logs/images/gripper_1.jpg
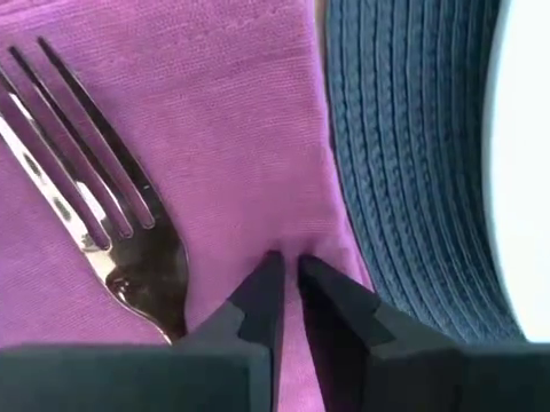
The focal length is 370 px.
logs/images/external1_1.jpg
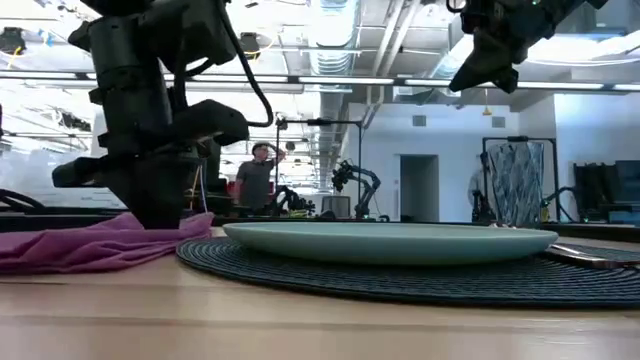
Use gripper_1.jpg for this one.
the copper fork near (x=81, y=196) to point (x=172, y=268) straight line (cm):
2.9
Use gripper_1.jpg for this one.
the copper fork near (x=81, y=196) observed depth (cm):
9.1
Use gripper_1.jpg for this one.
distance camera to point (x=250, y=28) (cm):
8.6
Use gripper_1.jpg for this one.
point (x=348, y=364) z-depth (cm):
6.6
